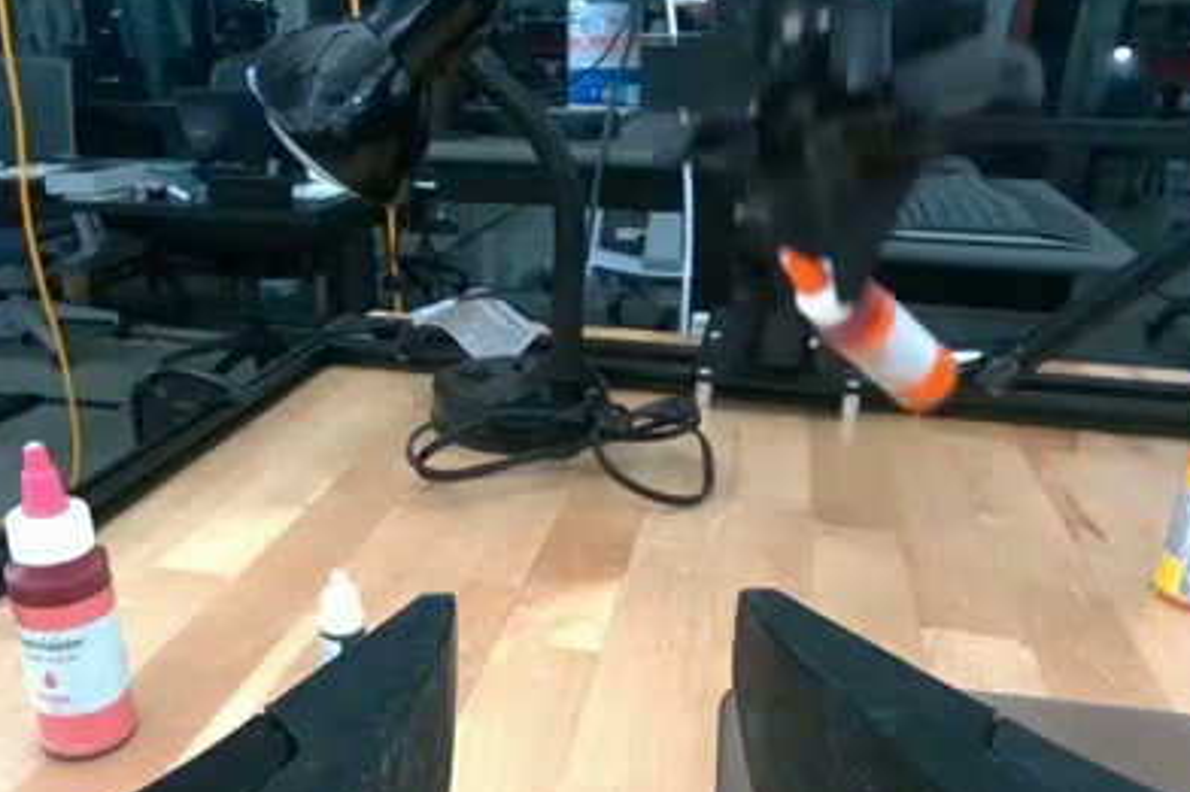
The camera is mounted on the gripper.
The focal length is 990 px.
(1) Splitting the photo down the middle, which half would be wrong to throw away if the black desk lamp near (341, 74) is needed, left or right?
Solution: Left.
(2) If a sheet were pulled sideways across the picture so it covered the small bottle near (59, 590) before the black desk lamp near (341, 74), which side would it come from, left or right?
Solution: Left.
(3) Dragging both straight at the camera, does the black desk lamp near (341, 74) reach it before the small bottle near (59, 590)?
Solution: No.
(4) Someone ordered these by distance from the lens, farthest first: the small bottle near (59, 590), then the black desk lamp near (341, 74). Is that wrong or correct?
Solution: Wrong.
